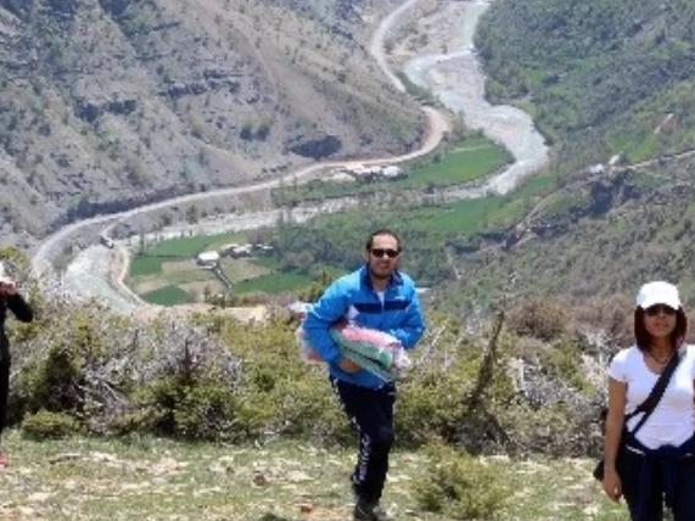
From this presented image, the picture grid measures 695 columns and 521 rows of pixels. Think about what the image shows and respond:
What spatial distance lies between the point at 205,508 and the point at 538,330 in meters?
16.5

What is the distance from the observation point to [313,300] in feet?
82.5

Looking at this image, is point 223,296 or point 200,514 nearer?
point 200,514

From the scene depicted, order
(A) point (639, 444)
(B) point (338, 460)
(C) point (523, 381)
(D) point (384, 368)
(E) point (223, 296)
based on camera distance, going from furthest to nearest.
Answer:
(E) point (223, 296) → (C) point (523, 381) → (B) point (338, 460) → (D) point (384, 368) → (A) point (639, 444)

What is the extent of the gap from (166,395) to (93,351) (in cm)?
95

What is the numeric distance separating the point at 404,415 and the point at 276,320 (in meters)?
6.32

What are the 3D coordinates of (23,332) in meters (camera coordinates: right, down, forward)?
(-3.21, 0.72, 15.96)

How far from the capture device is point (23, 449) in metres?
13.5

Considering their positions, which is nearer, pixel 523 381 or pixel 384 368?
pixel 384 368

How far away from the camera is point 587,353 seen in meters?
22.5

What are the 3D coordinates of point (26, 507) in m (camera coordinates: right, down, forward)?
(-2.18, 1.67, 10.88)

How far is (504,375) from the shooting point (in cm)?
1589

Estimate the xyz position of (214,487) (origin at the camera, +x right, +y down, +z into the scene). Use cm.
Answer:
(-101, 173, 1227)

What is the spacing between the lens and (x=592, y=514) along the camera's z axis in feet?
39.2

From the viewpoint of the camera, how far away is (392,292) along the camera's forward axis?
1046 centimetres

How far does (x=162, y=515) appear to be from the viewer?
10922 mm

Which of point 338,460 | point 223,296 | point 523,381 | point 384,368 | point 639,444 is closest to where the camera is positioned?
point 639,444

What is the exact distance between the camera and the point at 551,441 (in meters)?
15.2

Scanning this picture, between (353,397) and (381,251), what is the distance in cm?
101

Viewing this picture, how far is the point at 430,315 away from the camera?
23753 millimetres

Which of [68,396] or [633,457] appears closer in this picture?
[633,457]

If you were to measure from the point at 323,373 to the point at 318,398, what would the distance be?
1.05 m

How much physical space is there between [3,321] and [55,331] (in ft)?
11.8
